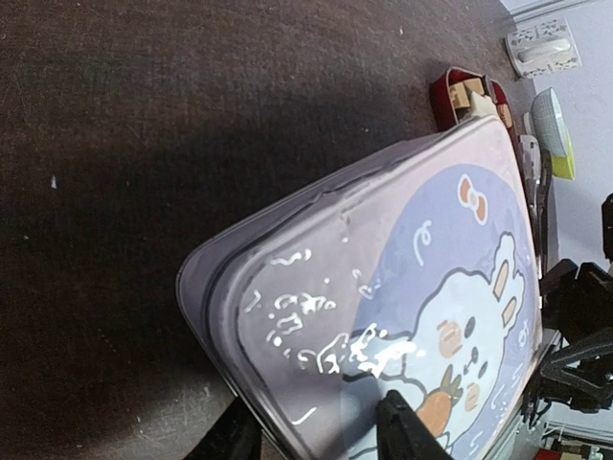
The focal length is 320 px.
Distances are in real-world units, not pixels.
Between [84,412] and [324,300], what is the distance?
10.2 centimetres

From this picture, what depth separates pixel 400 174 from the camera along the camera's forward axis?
0.096 meters

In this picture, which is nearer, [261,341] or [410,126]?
[261,341]

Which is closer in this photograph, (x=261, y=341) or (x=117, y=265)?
(x=261, y=341)

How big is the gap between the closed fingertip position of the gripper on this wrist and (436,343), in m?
0.047

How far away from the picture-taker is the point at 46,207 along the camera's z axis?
0.085 m

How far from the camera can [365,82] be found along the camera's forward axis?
0.183 metres

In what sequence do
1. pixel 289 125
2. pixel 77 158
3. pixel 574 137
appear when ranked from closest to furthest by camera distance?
pixel 77 158
pixel 289 125
pixel 574 137

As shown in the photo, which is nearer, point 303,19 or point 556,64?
point 303,19

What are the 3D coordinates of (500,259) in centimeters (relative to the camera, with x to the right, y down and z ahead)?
(8.8, 0.9, 13.5)

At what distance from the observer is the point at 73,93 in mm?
89

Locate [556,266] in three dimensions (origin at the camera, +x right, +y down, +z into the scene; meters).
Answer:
(0.212, 0.024, 0.227)

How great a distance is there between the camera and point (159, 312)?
110 millimetres

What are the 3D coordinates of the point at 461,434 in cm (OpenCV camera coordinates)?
(7.1, 9.5, 12.6)

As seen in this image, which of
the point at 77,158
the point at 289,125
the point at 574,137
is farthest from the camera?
the point at 574,137

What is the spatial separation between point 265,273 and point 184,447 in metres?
0.099

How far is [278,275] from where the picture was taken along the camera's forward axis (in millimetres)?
73

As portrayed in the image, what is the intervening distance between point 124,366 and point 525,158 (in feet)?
1.323

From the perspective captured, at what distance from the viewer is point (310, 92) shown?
15.7 cm

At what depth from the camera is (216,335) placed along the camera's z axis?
67mm

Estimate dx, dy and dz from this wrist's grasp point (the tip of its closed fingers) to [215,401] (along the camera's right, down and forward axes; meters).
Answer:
(-0.043, 0.015, 0.028)

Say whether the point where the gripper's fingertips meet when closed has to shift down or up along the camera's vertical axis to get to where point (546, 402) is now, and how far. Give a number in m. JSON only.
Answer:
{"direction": "down", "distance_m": 0.259}

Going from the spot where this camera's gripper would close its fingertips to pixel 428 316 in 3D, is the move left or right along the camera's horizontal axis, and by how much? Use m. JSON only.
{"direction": "right", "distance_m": 0.038}

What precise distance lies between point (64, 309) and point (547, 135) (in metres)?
0.544

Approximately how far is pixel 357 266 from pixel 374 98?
14.2 centimetres

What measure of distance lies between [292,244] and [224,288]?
0.75 inches

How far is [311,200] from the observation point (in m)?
0.085
